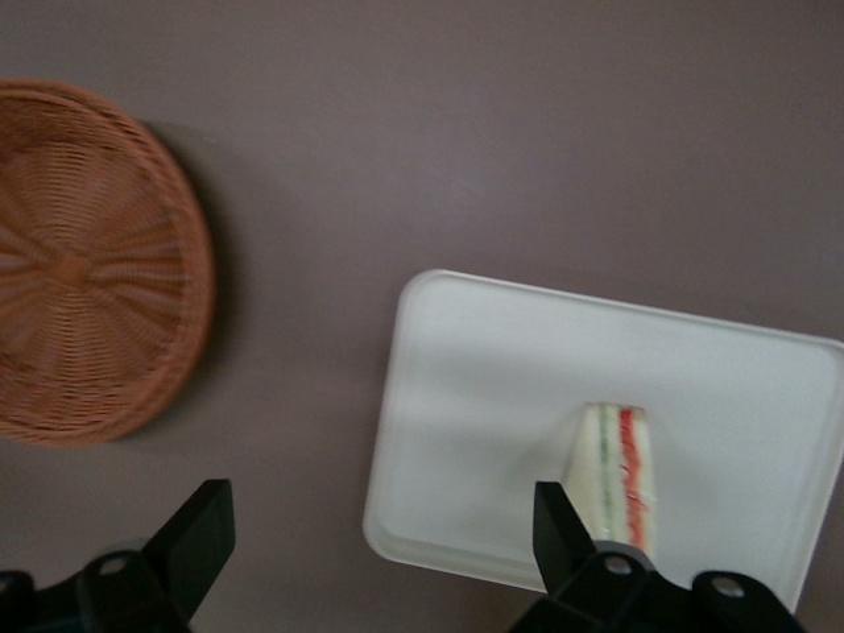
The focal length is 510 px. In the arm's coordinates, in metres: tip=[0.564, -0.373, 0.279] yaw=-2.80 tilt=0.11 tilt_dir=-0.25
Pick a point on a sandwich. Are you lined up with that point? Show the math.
Sandwich: at (619, 468)
Going straight down, the gripper lands at: (440, 350)
Error right in the image ≈ 0.143 m
Error up in the image ≈ -0.089 m
Image right, in the arm's axes = (cos(yaw), sin(yaw)) = (cos(-2.80), sin(-2.80)) = (-0.942, -0.335)
Image up, in the arm's axes = (-sin(yaw), cos(yaw)) = (0.335, -0.942)
Move = error right × image right + error up × image up = 0.143 × (-0.942, -0.335) + (-0.089) × (0.335, -0.942) = (-0.165, 0.036) m
Goal = tip + move = (0.564, -0.373) + (-0.165, 0.036) = (0.399, -0.337) m
Length of the move = √((-0.165)² + 0.036²) = 0.169 m
Lined up (within 0.02 m)? 0.169 ≥ 0.02, so no
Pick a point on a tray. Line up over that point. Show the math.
Tray: at (501, 397)
Going straight down, the gripper lands at: (440, 350)
Error right in the image ≈ 0.053 m
Error up in the image ≈ -0.042 m
Image right, in the arm's axes = (cos(yaw), sin(yaw)) = (cos(-2.80), sin(-2.80)) = (-0.942, -0.335)
Image up, in the arm's axes = (-sin(yaw), cos(yaw)) = (0.335, -0.942)
Move = error right × image right + error up × image up = 0.053 × (-0.942, -0.335) + (-0.042) × (0.335, -0.942) = (-0.064, 0.022) m
Goal = tip + move = (0.564, -0.373) + (-0.064, 0.022) = (0.500, -0.351) m
Length of the move = √((-0.064)² + 0.022²) = 0.068 m
Lined up to begin with (within 0.02 m)? 0.068 ≥ 0.02, so no
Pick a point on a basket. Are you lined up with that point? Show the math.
Basket: at (79, 263)
Going straight down, the gripper lands at: (440, 350)
Error right in the image ≈ -0.314 m
Error up in the image ≈ 0.080 m
Image right, in the arm's axes = (cos(yaw), sin(yaw)) = (cos(-2.80), sin(-2.80)) = (-0.942, -0.335)
Image up, in the arm's axes = (-sin(yaw), cos(yaw)) = (0.335, -0.942)
Move = error right × image right + error up × image up = -0.314 × (-0.942, -0.335) + 0.080 × (0.335, -0.942) = (0.323, 0.030) m
Goal = tip + move = (0.564, -0.373) + (0.323, 0.030) = (0.887, -0.343) m
Length of the move = √(0.323² + 0.030²) = 0.324 m
Lined up (within 0.02 m)? 0.324 ≥ 0.02, so no
